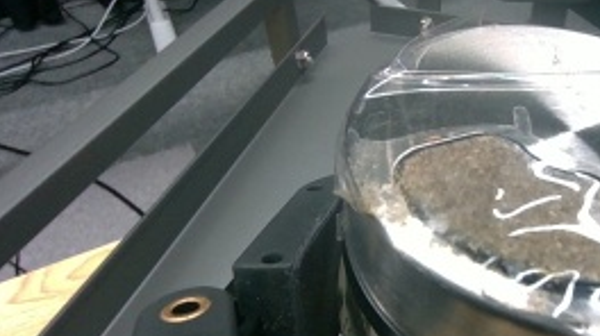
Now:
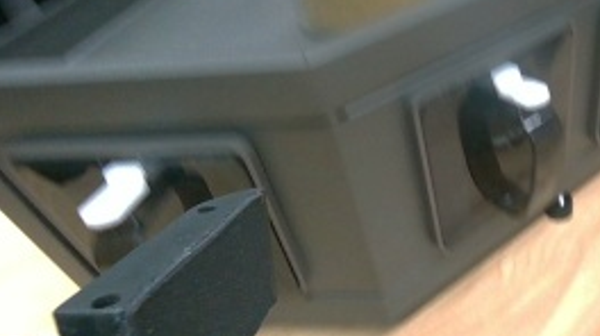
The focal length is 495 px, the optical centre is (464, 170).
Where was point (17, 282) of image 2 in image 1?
out of view
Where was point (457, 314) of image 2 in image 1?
out of view
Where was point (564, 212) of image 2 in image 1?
out of view
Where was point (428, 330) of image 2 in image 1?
out of view
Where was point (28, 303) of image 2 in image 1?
out of view
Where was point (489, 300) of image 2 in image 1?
out of view
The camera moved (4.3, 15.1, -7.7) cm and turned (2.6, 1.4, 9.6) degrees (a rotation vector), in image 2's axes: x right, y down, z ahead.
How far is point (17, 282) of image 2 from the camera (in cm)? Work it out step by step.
Same point in image 1: out of view, so can't triangulate
Estimated depth ≈ 23.4 cm
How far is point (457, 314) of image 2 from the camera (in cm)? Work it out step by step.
Same point in image 1: out of view, so can't triangulate
Estimated depth ≈ 21.2 cm
